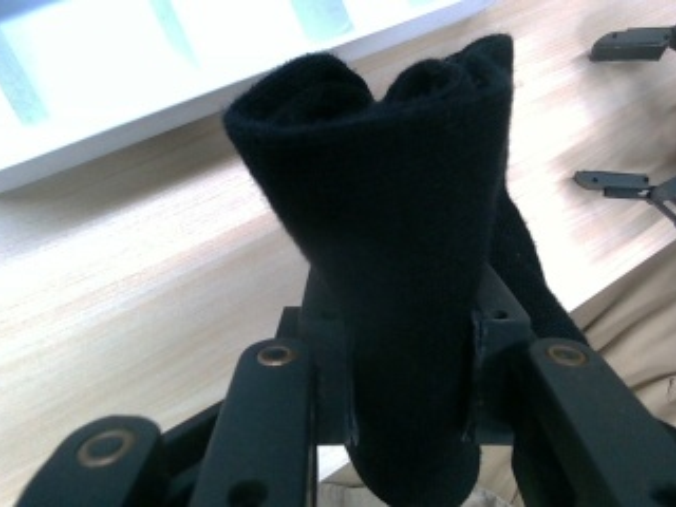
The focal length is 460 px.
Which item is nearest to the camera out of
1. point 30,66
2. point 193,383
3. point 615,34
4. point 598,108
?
point 30,66

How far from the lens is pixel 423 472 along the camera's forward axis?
0.092m

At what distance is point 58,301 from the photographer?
0.672ft

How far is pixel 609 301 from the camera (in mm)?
424

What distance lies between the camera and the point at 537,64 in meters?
0.277

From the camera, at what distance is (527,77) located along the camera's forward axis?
27.5 cm

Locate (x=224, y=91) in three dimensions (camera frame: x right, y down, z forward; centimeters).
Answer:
(-3.7, -5.4, 15.3)

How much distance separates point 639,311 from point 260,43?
405 mm

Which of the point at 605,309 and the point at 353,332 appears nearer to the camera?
the point at 353,332

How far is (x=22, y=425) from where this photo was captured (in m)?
0.204

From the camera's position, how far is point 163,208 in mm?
216

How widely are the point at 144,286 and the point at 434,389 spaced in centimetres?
17.2

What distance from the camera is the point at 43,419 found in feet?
0.678

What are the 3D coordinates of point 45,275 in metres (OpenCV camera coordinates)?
(-0.128, 0.010, 0.203)

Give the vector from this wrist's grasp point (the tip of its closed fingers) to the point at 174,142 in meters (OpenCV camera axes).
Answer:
(-0.089, -0.059, 0.101)

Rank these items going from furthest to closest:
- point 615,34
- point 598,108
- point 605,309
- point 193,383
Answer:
1. point 605,309
2. point 598,108
3. point 615,34
4. point 193,383

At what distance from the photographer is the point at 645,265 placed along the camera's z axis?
16.27 inches

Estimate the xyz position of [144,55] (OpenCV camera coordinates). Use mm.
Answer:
(-86, -88, 205)

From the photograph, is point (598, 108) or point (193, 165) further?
point (598, 108)

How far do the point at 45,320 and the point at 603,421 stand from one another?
219 millimetres

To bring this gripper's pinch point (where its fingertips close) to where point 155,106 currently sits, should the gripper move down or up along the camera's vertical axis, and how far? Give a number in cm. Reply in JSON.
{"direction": "up", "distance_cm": 5.2}

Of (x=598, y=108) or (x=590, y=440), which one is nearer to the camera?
(x=590, y=440)

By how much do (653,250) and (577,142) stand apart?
4.16 inches

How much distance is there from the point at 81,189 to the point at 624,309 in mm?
446

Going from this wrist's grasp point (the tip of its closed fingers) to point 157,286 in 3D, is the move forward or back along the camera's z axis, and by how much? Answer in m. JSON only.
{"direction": "forward", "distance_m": 0.105}

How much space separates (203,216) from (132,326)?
6.1 centimetres

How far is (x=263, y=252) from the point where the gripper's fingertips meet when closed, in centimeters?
13.0
